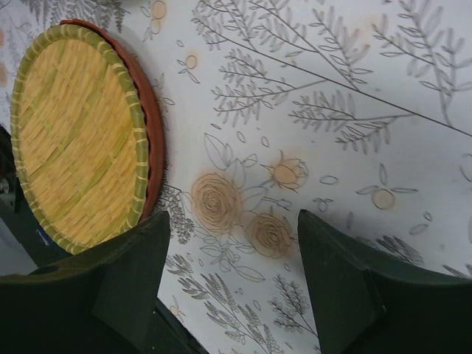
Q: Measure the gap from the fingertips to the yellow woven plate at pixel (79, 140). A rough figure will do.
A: roughly 17 cm
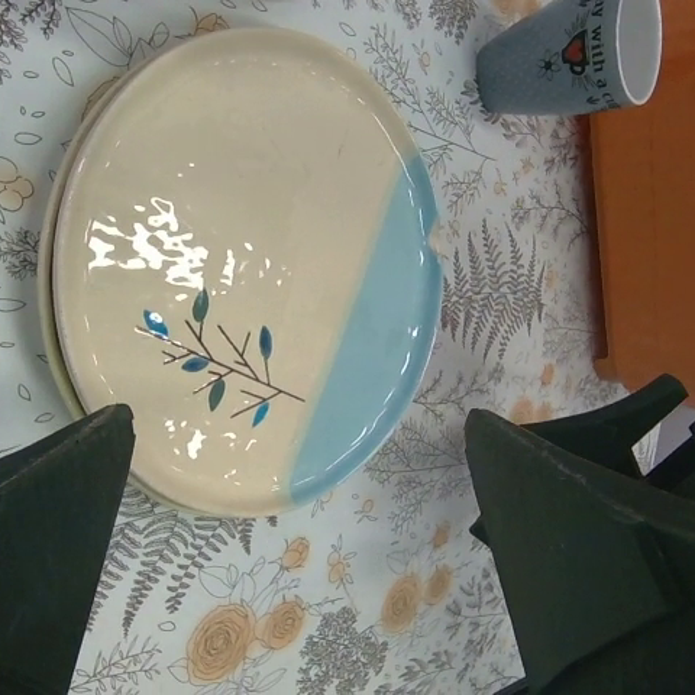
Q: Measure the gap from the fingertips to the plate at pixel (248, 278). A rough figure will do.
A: roughly 11 cm
